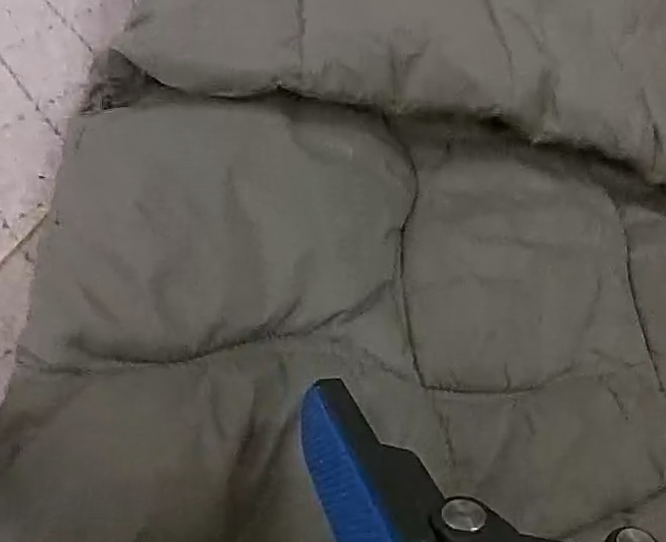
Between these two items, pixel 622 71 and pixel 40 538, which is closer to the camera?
pixel 40 538

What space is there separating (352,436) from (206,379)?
0.149 ft

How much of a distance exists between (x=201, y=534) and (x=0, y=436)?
1.79 inches

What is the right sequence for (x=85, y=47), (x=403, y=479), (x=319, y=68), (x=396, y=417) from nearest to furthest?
(x=403, y=479) → (x=396, y=417) → (x=319, y=68) → (x=85, y=47)

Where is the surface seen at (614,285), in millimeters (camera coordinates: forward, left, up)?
(200, -98, -6)

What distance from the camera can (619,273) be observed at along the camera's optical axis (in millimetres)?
205

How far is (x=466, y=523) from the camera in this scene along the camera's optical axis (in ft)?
0.265

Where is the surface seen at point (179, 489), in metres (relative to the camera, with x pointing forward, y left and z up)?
(0.118, 0.029, -0.044)

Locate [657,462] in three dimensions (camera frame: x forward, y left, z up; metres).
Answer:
(0.159, -0.098, -0.054)

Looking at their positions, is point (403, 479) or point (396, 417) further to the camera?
point (396, 417)

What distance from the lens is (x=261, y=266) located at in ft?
0.502

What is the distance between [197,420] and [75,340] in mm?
31

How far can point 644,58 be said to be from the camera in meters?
0.263

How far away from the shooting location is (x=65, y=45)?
0.715ft

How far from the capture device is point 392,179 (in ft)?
0.623

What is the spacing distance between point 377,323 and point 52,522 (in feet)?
0.303

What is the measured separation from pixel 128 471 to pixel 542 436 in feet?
0.345

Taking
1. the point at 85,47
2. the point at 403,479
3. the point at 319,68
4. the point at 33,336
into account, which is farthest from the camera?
the point at 85,47

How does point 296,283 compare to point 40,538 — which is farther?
point 296,283

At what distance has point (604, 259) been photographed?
20.5 centimetres

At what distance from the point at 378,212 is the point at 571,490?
0.095m

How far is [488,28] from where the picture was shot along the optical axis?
0.206m

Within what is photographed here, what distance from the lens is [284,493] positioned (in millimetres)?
131
